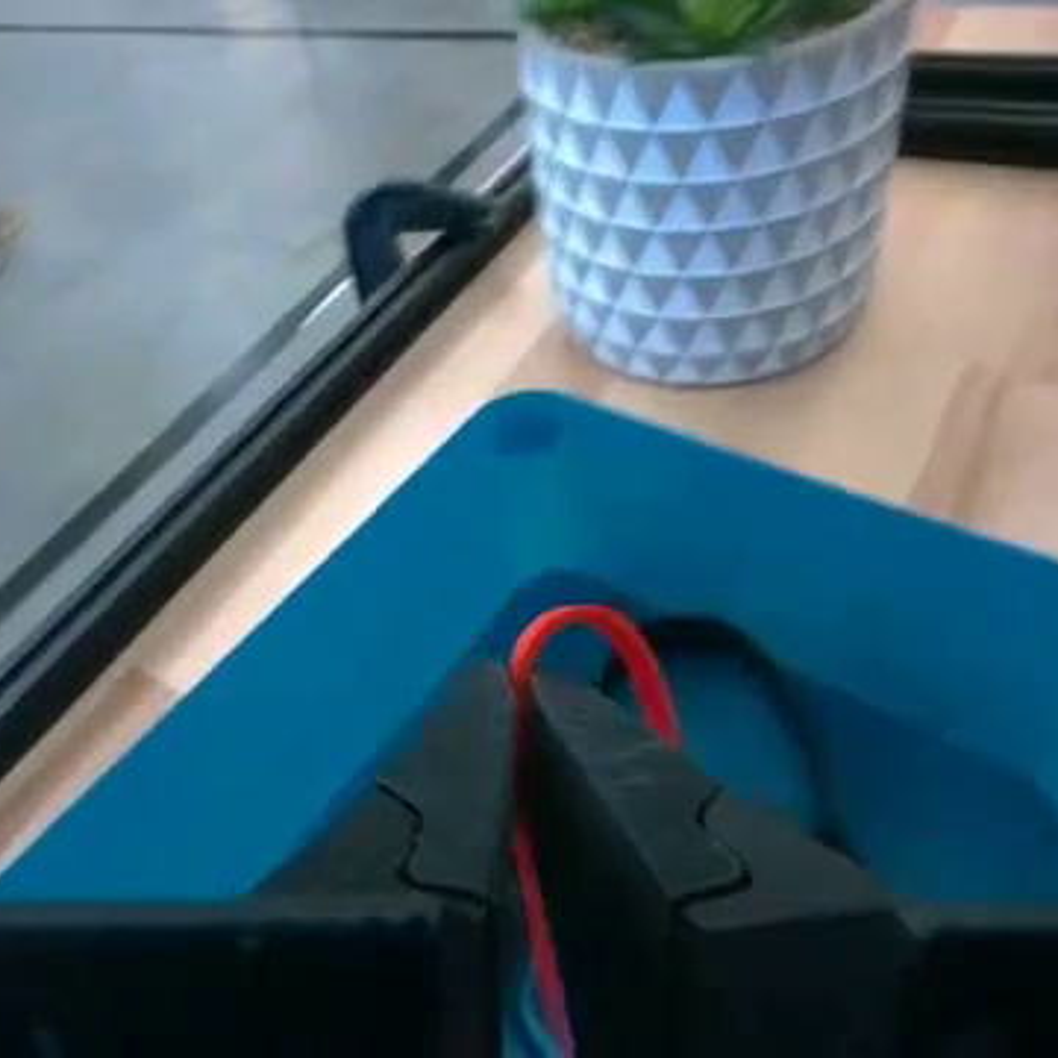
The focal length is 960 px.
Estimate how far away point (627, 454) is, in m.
0.274
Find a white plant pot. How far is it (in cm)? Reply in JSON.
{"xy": [712, 160], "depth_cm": 30.0}
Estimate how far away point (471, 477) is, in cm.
28.5
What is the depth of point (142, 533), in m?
0.355
